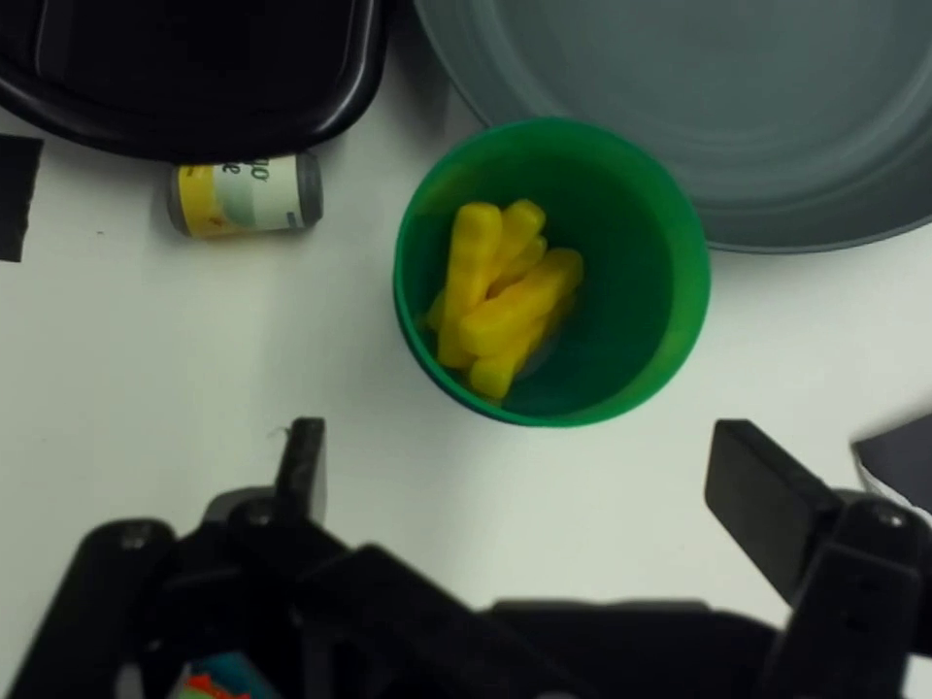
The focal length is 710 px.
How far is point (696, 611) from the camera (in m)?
0.096
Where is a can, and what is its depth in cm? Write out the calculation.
Position in the image: (247, 198)
Endpoints: (170, 206), (322, 189)
Size in the image = √((322 - 170)² + (206 - 189)²) = 153 px
True size ≈ 5.4 cm
Distance = focal length × true size / size in the image = 710 × 5.4 / 153 = 25.1 cm
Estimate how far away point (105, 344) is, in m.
0.270
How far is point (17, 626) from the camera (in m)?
0.262
